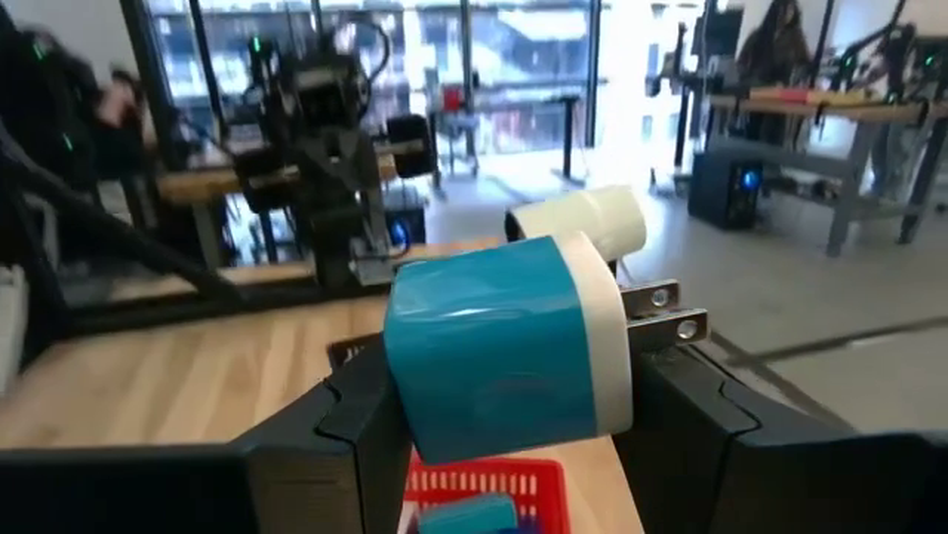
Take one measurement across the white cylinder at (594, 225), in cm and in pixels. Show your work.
Physical size ≈ 14.9 cm
Opposite edges: (525, 237), (644, 217)
Size in the image = √((644 − 525)² + (237 − 217)²) = 121 px
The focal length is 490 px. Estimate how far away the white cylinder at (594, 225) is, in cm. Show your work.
Depth = focal length × physical size / size in the image = 490 × 14.9 / 121 = 60.3 cm
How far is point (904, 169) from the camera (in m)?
2.766
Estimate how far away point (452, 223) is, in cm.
318.0
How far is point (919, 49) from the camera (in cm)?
259.5
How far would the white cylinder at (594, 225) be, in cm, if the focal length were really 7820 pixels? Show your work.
Depth = focal length × physical size / size in the image = 7820 × 14.9 / 121 = 963.0 cm
